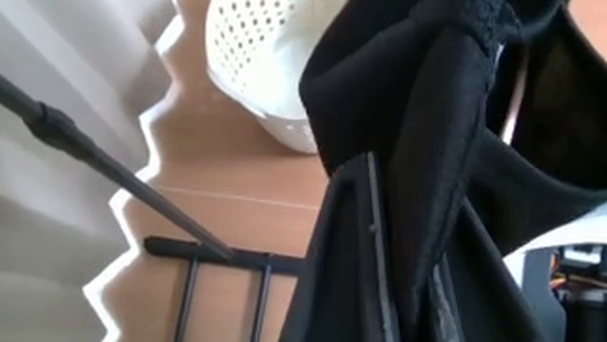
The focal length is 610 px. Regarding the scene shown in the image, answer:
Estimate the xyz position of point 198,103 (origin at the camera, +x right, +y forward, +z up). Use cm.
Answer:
(-25.2, 151.3, 16.3)

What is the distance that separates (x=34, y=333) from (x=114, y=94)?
461mm

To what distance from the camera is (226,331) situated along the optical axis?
1316 millimetres

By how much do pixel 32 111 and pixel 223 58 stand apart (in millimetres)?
737

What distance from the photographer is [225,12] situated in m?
1.249

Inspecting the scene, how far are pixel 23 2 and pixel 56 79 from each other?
0.153 metres

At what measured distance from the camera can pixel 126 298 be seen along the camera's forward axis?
1.374 m

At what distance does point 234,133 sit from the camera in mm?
1470

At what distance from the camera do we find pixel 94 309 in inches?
51.74

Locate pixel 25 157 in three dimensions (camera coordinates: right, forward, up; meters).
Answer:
(-0.427, 0.964, 0.019)

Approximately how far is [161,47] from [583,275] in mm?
1105

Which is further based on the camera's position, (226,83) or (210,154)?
(210,154)

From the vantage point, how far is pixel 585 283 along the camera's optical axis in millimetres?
1071

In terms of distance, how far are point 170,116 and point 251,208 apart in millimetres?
319

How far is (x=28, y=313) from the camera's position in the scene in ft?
3.476

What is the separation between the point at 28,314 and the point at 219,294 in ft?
1.331

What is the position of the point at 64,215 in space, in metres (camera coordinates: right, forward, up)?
(-0.421, 1.098, -0.081)

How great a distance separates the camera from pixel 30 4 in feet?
2.860

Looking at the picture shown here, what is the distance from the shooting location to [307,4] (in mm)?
1383
